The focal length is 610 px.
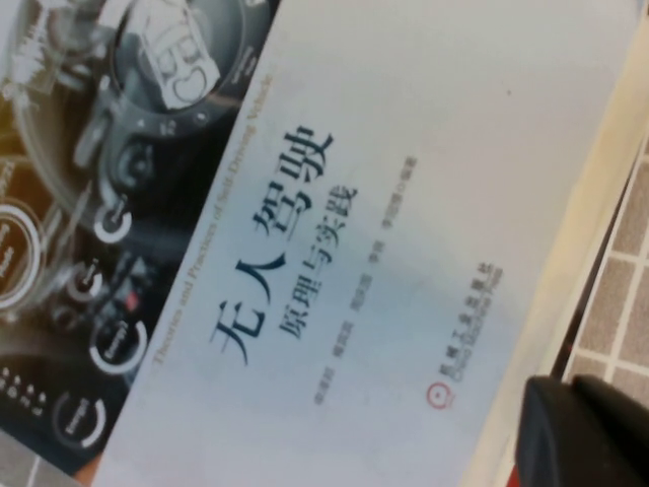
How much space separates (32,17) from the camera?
244 mm

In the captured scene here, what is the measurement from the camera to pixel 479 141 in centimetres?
17.3

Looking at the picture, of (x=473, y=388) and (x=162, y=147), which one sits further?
(x=162, y=147)

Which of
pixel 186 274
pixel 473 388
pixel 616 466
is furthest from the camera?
pixel 186 274

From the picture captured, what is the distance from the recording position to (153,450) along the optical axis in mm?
193

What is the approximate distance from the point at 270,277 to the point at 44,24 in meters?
0.144

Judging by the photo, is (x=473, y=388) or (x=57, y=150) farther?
(x=57, y=150)

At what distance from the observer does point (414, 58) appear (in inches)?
7.25

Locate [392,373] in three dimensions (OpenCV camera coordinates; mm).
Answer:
(19, 32, 169)

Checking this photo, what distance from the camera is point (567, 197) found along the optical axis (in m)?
0.166

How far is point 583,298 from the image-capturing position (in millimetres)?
207

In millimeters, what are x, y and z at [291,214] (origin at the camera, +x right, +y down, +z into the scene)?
(-10, -13, 189)

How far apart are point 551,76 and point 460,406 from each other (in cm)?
9.3

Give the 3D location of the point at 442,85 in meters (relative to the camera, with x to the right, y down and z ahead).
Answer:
(0.035, -0.050, 0.179)

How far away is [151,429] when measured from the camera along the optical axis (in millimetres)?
195

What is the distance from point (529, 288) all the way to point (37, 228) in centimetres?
17.5

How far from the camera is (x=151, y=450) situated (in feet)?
0.634

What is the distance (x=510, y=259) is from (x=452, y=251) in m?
0.015

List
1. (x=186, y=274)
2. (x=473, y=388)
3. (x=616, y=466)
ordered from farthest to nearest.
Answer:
(x=186, y=274) > (x=473, y=388) > (x=616, y=466)

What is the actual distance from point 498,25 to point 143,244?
0.430 feet

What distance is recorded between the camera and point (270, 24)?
8.09 inches

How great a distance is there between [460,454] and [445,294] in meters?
0.042

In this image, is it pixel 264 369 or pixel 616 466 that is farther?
pixel 264 369
